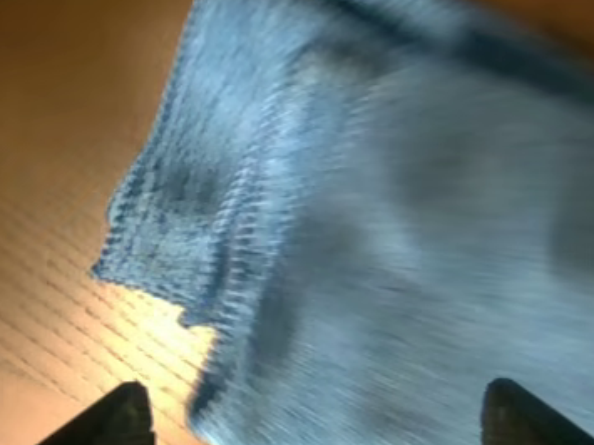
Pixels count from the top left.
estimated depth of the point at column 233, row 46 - 15.7 cm.
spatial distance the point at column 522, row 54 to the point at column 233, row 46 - 8.0 cm.
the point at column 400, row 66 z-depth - 15.1 cm.
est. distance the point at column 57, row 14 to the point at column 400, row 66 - 10.4 cm.
